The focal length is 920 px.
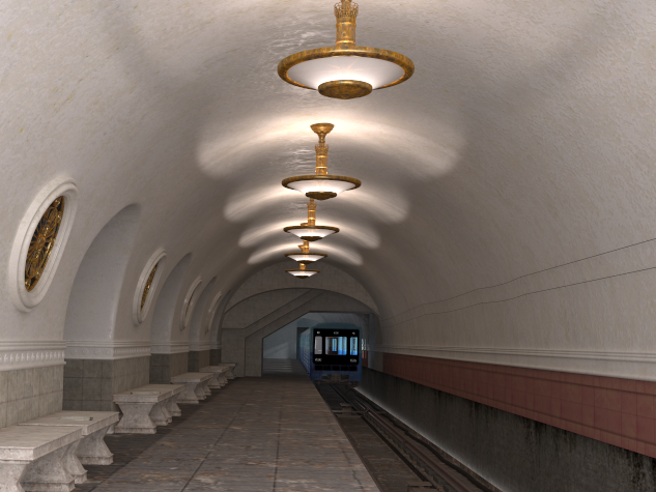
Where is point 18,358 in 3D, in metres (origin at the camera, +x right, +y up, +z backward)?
(-2.66, -0.97, -7.68)

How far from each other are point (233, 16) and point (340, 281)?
23.7 metres

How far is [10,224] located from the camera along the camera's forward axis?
6.99 meters

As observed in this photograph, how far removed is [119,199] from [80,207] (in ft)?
4.02

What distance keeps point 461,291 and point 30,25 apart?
12.0m

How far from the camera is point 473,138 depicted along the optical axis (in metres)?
10.4

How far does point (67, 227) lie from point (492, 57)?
4.05 m

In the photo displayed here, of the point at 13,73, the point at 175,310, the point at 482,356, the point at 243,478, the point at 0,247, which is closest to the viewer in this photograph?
the point at 13,73

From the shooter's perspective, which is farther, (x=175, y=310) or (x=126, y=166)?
(x=175, y=310)

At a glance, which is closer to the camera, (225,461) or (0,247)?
(0,247)

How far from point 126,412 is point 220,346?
63.5 ft

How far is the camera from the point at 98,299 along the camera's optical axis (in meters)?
12.0

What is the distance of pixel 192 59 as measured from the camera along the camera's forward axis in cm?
792

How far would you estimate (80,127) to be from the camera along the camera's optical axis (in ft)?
24.2

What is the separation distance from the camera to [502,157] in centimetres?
1027

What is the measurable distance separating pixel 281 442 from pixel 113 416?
2.97 meters

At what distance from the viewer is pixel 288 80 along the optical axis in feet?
23.0

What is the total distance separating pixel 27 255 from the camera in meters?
7.58

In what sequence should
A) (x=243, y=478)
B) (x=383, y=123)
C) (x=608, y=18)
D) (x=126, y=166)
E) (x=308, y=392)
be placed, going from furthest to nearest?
1. (x=308, y=392)
2. (x=383, y=123)
3. (x=126, y=166)
4. (x=243, y=478)
5. (x=608, y=18)

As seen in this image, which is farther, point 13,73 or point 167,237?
point 167,237

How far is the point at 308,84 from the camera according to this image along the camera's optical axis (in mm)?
6890

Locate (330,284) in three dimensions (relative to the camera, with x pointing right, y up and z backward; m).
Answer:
(0.06, -1.29, -30.82)

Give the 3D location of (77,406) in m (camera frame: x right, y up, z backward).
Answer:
(-3.32, -2.13, -11.90)
